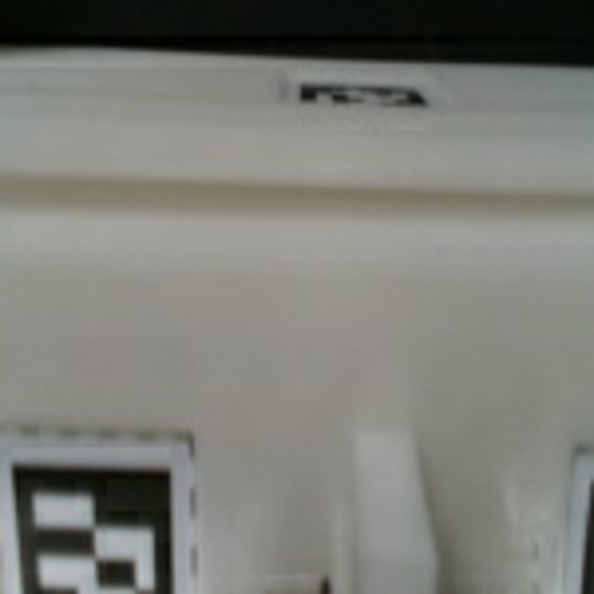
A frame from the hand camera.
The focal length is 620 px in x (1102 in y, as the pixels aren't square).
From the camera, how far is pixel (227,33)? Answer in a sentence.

It's roughly 12.4 cm from the lens.

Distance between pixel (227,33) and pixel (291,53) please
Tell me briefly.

Roughly 1.3 cm.

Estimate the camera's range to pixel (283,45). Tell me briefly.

About 12.4 cm from the camera.

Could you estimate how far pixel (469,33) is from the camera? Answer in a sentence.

It's roughly 12.3 cm from the lens.

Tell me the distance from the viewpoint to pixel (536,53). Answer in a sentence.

I'd estimate 12.3 cm.

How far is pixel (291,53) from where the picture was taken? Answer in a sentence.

Its depth is about 12.5 cm.

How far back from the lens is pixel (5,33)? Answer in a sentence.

Pixel (5,33) sits about 12.5 cm away.

